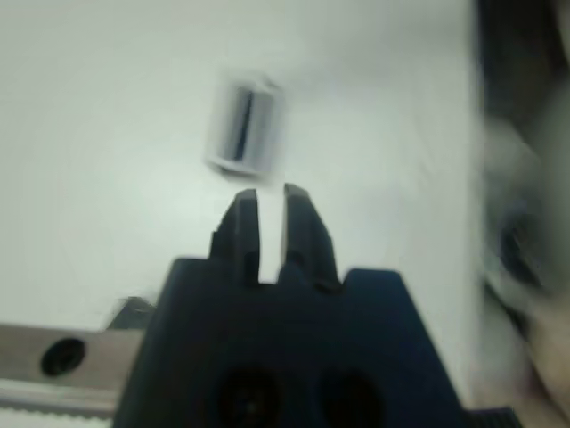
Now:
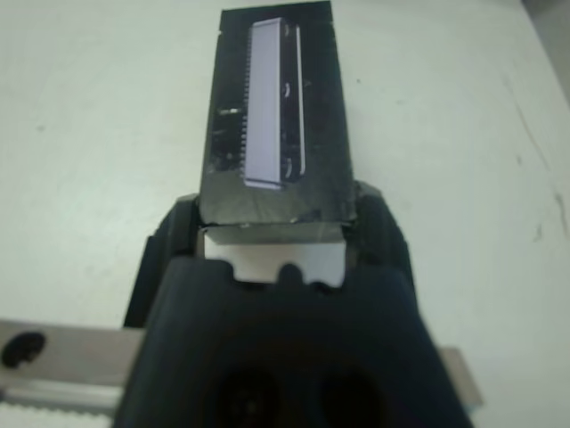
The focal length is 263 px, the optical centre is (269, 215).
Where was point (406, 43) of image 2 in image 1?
[356, 69]
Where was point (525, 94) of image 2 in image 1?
[435, 104]
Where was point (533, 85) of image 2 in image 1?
[446, 97]
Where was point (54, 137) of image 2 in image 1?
[148, 131]
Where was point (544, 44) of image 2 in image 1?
[478, 60]
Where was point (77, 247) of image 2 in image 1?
[156, 185]
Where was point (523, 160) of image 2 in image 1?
[410, 152]
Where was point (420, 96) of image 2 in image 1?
[353, 108]
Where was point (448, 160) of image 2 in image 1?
[356, 150]
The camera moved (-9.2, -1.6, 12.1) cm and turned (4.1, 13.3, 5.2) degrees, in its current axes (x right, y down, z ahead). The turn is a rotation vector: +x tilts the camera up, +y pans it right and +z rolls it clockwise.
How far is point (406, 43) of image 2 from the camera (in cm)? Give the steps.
In image 1: (356, 69)
Lens distortion: small
Corrected for the turn = (356, 69) rotated by (-4.1, -13.3, -5.2) degrees = (279, 94)
Shift in x = 279 - 406 = -127 px
Pixels from centre = 279 - 269 = 10 px
Depth = (focal length * move right - pixels from centre * move ahead) / shift = (263 * (-9.2) - 10 * 12.1) / (-127) = (-2419.6 - 121) / (-127) = -2540.6 / (-127) = 20.0 cm
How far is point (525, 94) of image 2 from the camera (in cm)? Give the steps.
In image 1: (435, 104)
Lens distortion: too large to triangulate
Depth ≈ 18.3 cm
